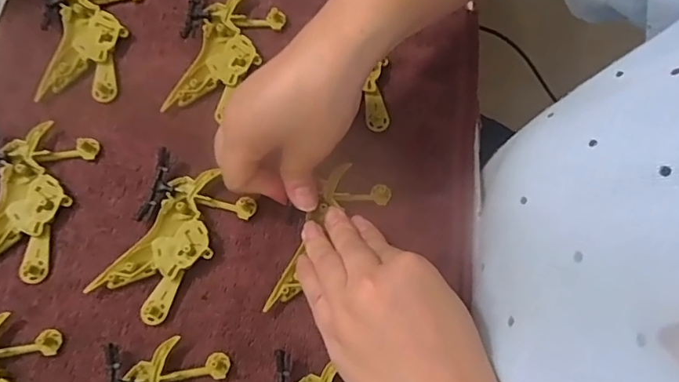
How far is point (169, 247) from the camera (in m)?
0.316
